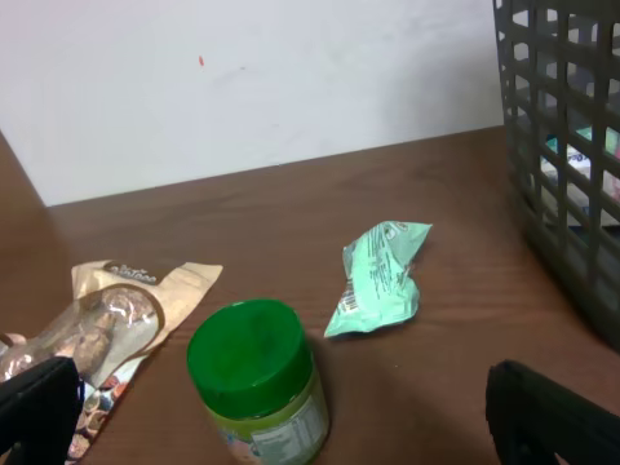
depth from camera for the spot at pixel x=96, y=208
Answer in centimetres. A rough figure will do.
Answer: The spot at pixel x=96, y=208 has a depth from the camera of 65 cm.
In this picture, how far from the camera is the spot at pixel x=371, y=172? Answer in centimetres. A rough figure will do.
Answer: In this image, the depth of the spot at pixel x=371, y=172 is roughly 55 cm.
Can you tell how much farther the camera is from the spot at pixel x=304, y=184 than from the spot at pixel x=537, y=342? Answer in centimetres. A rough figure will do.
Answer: The range offset of the spot at pixel x=304, y=184 beyond the spot at pixel x=537, y=342 is 28 cm.
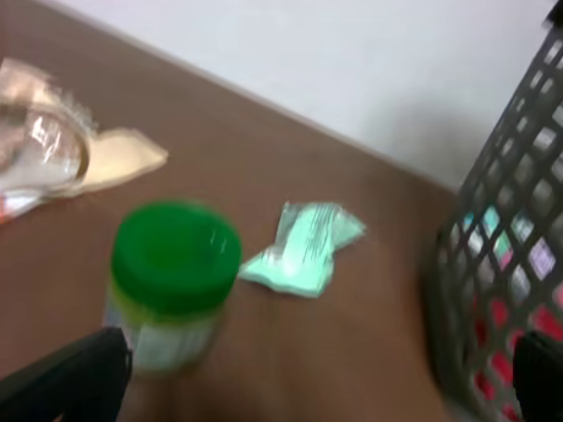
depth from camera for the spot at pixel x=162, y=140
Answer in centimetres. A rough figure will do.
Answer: The spot at pixel x=162, y=140 has a depth from the camera of 44 cm.
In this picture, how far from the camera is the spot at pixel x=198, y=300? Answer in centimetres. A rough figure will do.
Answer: In this image, the depth of the spot at pixel x=198, y=300 is roughly 21 cm.
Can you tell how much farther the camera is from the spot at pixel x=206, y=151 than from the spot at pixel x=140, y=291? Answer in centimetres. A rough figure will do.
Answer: The range offset of the spot at pixel x=206, y=151 beyond the spot at pixel x=140, y=291 is 25 cm.
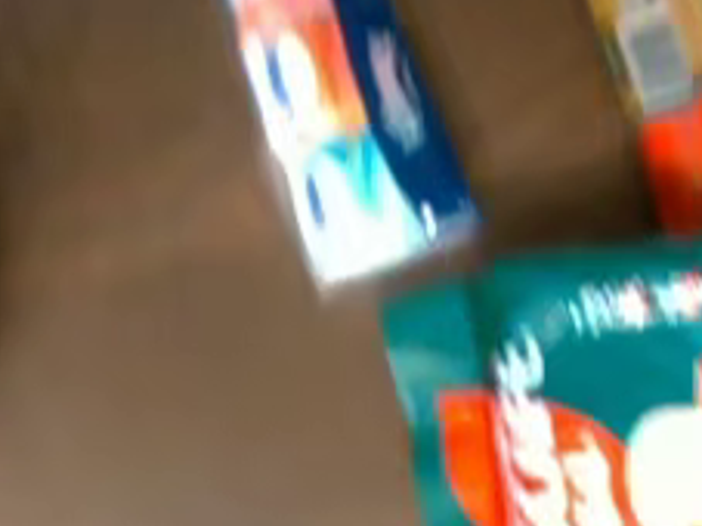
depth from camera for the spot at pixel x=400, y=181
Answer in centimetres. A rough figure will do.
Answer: The spot at pixel x=400, y=181 has a depth from the camera of 42 cm.
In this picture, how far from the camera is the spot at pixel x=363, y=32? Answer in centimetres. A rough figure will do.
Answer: In this image, the depth of the spot at pixel x=363, y=32 is roughly 42 cm.
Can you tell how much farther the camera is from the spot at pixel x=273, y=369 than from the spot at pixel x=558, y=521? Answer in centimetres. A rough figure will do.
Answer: The range offset of the spot at pixel x=273, y=369 beyond the spot at pixel x=558, y=521 is 7 cm.
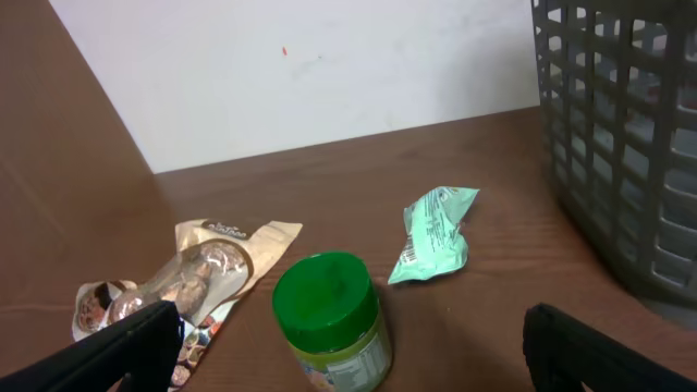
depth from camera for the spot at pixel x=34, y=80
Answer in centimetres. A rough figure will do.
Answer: The spot at pixel x=34, y=80 has a depth from the camera of 53 cm.
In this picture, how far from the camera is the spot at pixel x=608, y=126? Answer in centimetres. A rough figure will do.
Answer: In this image, the depth of the spot at pixel x=608, y=126 is roughly 21 cm.
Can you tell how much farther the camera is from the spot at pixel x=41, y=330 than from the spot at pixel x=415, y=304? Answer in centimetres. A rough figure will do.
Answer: The range offset of the spot at pixel x=41, y=330 beyond the spot at pixel x=415, y=304 is 9 cm.
